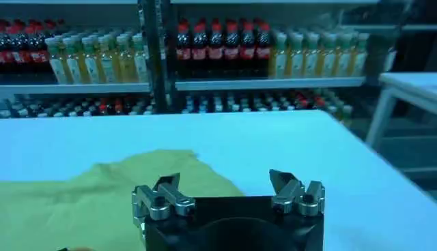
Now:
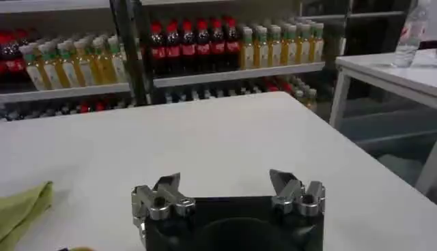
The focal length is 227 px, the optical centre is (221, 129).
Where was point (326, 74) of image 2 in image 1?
[364, 90]
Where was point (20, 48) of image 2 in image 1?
[46, 40]
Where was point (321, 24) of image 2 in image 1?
[366, 35]
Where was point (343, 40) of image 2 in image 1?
[390, 54]
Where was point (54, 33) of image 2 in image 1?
[81, 27]
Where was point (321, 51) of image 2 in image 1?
[362, 65]
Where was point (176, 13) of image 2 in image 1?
[206, 14]
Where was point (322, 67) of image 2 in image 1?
[361, 82]
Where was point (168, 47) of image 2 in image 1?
[194, 49]
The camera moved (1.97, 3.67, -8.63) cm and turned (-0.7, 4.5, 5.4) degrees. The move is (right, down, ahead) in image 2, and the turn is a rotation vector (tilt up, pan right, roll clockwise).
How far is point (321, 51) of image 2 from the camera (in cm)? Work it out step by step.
Same point in image 1: (362, 65)
Lens distortion: small
Corrected for the turn = (362, 65) rotated by (0.7, -4.5, -5.4) degrees = (333, 53)
Parallax in x = 333 − 321 = 12 px
Pixels from centre = 333 − 221 = 112 px
Depth = (focal length × move right − pixels from centre × move ahead) / parallax = (227 × 1.97 − 112 × (-8.63)) / 12 = (447.19 − (-966.56)) / 12 = 1413.75 / 12 = 117.8 cm
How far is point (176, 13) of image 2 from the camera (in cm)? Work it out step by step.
Same point in image 1: (206, 14)
Lens distortion: small
Corrected for the turn = (206, 14) rotated by (0.7, -4.5, -5.4) degrees = (177, 12)
Parallax in x = 177 − 176 = 1 px, too small to triangulate
Depth by eye ≈ 125.0 cm
